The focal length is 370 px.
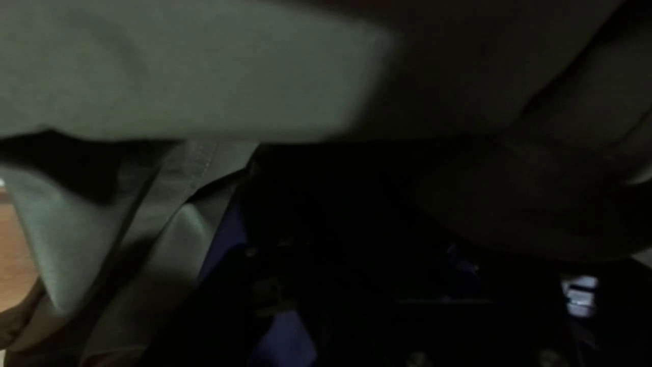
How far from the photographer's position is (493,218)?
0.107 metres

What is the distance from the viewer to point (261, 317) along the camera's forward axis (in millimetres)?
115

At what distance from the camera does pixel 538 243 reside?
10.4 centimetres

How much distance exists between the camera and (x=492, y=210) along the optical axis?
4.18 inches

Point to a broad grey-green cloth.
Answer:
[203,76]
